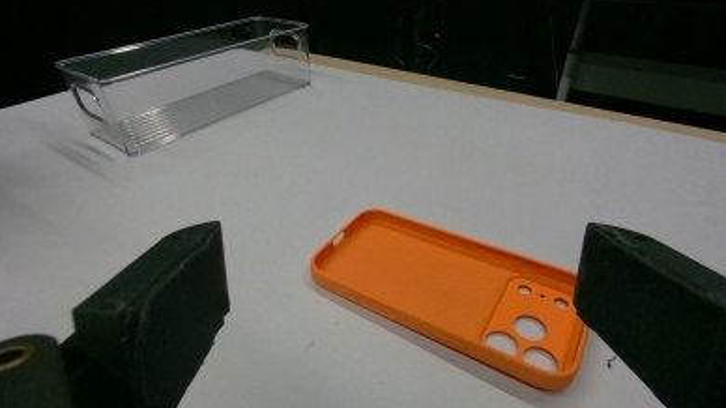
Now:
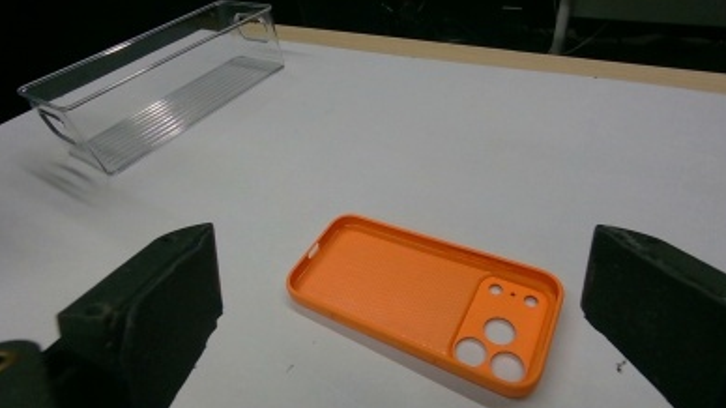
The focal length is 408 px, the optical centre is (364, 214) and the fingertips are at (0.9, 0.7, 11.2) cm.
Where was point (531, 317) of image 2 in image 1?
[562, 318]
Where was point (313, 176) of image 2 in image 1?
[338, 176]
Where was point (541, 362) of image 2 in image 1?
[577, 360]
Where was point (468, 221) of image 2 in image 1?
[494, 228]
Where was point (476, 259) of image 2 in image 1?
[504, 259]
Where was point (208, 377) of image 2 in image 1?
[223, 347]
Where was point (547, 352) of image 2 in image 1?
[582, 352]
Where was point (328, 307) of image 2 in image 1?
[352, 292]
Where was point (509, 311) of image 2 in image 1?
[540, 311]
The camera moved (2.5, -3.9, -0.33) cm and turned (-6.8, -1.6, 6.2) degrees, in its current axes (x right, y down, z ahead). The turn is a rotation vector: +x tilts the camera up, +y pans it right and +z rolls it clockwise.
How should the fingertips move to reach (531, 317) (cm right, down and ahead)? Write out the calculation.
Same point in image 1: (562, 318)
Lens distortion: small
Without the rotation = (562, 318) rotated by (6.8, 1.6, -6.2) degrees = (580, 247)
Disparity in y = 247 − 317 = -70 px
Pixels from centre = 247 − 214 = 33 px
Depth = (focal length × move down − pixels from centre × move ahead) / disparity = (408 × (-3.9) − 33 × (-0.33)) / (-70) = (-1591.2 − (-10.89)) / (-70) = -1580.31 / (-70) = 22.6 cm
Right of the camera = (x − centre x) × depth / focal length = (531 − 364) × 22.6 / 408 = 9.3 cm
Down from the camera = (y − centre y) × depth / focal length = (317 − 214) × 22.6 / 408 = 5.7 cm
Offset = (right, down, depth) − fingertips = (9.3, 5.7, 22.6) − (0.9, 0.7, 11.2) = (8.4, 5.0, 11.4) cm
Between the fingers? no
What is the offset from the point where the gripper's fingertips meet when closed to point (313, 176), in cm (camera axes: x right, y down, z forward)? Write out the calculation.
Same point in image 1: (338, 176)
Lens distortion: small
Without the rotation = (338, 176) rotated by (6.8, 1.6, -6.2) degrees = (342, 129)
Disparity in y = 129 − 176 = -47 px
Pixels from centre = 129 − 214 = -85 px
Depth = (focal length × move down − pixels from centre × move ahead) / disparity = (408 × (-3.9) − (-85) × (-0.33)) / (-47) = (-1591.2 − 28.05) / (-47) = -1619.25 / (-47) = 34.5 cm
Right of the camera = (x − centre x) × depth / focal length = (313 − 364) × 34.5 / 408 = -4.3 cm
Down from the camera = (y − centre y) × depth / focal length = (176 − 214) × 34.5 / 408 = -3.2 cm
Offset = (right, down, depth) − fingertips = (-4.3, -3.2, 34.5) − (0.9, 0.7, 11.2) = (-5.2, -3.9, 23.3) cm
Between the fingers? no
